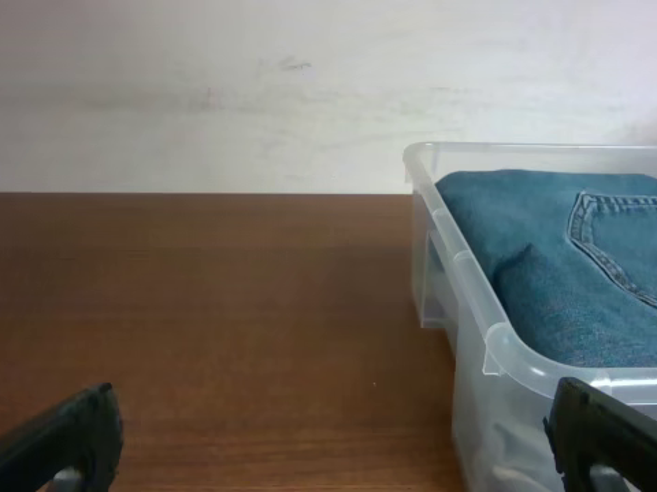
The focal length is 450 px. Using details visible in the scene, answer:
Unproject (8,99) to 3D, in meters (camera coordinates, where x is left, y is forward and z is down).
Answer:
(0.408, 0.572, -0.188)

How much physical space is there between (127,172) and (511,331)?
23.00 inches

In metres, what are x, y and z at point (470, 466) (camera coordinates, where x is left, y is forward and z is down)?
(-0.082, 0.252, 0.127)

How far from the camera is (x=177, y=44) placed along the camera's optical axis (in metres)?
0.54

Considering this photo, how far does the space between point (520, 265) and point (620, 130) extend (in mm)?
472

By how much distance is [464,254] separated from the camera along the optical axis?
0.22m

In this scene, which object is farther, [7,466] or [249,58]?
[249,58]

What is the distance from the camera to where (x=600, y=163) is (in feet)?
1.27

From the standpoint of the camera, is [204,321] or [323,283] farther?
[323,283]

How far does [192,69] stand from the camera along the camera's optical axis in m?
0.55

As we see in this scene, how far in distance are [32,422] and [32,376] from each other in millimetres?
315

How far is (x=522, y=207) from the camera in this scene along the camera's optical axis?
31.4 centimetres

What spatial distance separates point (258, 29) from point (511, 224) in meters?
0.40

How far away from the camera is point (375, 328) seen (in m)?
0.38

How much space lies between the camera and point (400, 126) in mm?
587

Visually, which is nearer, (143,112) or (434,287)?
(434,287)

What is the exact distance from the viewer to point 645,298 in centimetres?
25.1

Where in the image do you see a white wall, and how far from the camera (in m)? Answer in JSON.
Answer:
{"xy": [174, 96], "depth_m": 0.570}
